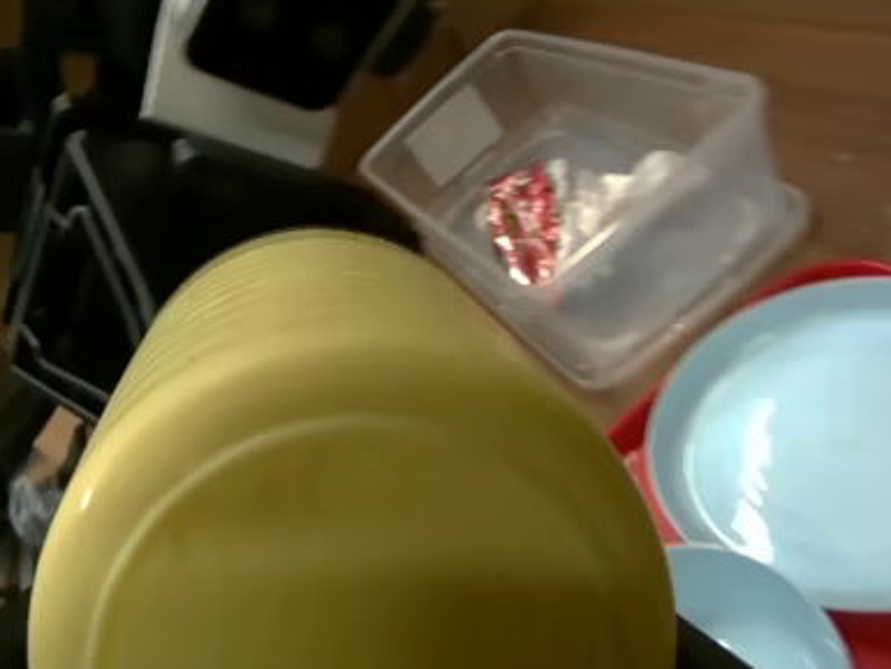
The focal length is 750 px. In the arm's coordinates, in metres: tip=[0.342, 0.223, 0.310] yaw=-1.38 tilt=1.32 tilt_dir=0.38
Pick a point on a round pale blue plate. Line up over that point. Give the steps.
Round pale blue plate: pixel (869, 410)
Going straight down, the gripper lands at: (333, 607)
Gap right in the picture ≈ 0.107 m
Gap up in the picture ≈ 0.206 m
Picture right, in the arm's axes = (cos(yaw), sin(yaw)) = (cos(-1.38), sin(-1.38)) = (0.190, -0.982)
Picture up, in the arm's axes = (-sin(yaw), cos(yaw)) = (0.982, 0.190)
Move = gap right × picture right + gap up × picture up = 0.107 × (0.190, -0.982) + 0.206 × (0.982, 0.190) = (0.223, -0.066) m
Goal = tip + move = (0.342, 0.223) + (0.223, -0.066) = (0.565, 0.157) m
Length of the move = √(0.223² + (-0.066)²) = 0.233 m
Lined up already (within 0.02 m)? 0.233 ≥ 0.02, so no
